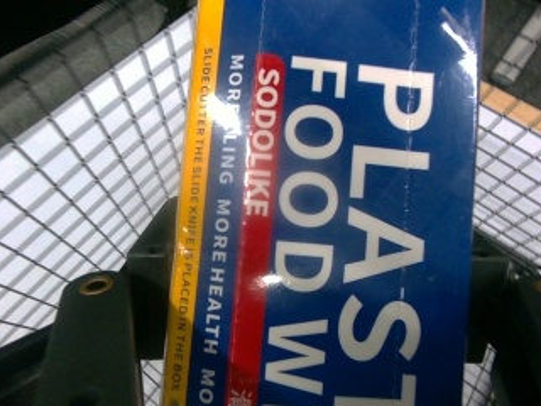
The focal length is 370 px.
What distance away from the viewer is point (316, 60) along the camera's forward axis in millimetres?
62

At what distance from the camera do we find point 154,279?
0.07 metres

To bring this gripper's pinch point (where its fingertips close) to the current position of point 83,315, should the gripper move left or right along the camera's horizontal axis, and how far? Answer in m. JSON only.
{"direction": "left", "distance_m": 0.036}

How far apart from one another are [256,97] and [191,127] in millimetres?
12

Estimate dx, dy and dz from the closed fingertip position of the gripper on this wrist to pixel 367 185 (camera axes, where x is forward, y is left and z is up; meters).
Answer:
(-0.052, -0.010, 0.011)

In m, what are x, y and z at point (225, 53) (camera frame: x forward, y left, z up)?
(0.062, 0.008, 0.025)

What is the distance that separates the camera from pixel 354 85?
6.2cm

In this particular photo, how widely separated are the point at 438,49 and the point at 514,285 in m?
0.04

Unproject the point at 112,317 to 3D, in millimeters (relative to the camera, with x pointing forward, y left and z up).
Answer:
(57, 25, -18)

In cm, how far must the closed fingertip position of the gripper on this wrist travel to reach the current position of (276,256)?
5.4

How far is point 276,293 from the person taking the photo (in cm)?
5.8

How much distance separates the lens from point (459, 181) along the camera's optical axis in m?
0.06

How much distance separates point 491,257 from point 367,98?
0.04 m

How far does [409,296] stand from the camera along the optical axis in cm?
5.8

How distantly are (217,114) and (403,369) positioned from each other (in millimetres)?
50

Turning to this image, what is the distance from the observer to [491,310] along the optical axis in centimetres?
7.1

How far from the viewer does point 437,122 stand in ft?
0.20

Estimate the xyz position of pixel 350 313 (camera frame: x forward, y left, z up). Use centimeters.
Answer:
(5.7, -1.2, -1.7)

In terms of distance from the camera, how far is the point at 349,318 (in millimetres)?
57

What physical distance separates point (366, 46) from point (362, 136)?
0.01 meters

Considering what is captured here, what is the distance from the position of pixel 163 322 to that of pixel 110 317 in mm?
13
